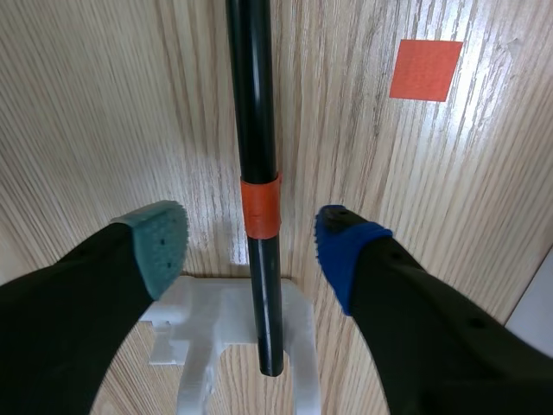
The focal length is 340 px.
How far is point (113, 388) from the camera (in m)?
0.241
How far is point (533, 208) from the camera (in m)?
0.143
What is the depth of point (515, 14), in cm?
10.1
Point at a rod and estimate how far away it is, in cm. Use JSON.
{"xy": [251, 105], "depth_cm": 9.7}
